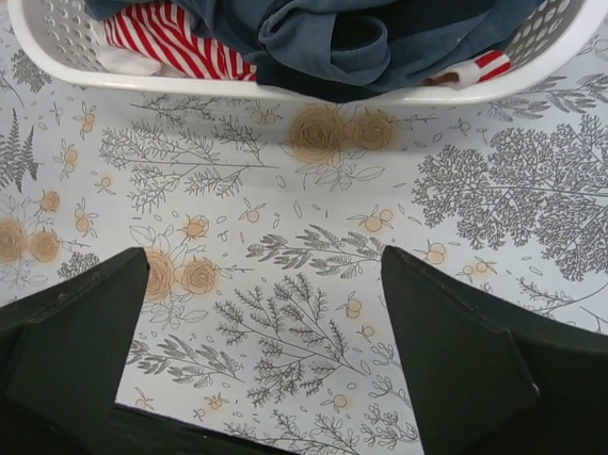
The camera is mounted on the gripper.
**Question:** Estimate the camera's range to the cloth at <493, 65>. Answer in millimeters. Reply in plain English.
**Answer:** The cloth at <493, 65> has a depth from the camera of 205 millimeters.

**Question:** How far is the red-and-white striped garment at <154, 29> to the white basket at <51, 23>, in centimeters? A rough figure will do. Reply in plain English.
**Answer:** The real-world distance between the red-and-white striped garment at <154, 29> and the white basket at <51, 23> is approximately 7 centimeters.

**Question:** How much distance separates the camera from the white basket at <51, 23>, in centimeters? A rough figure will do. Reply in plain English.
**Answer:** In this image, the depth of the white basket at <51, 23> is roughly 30 centimeters.

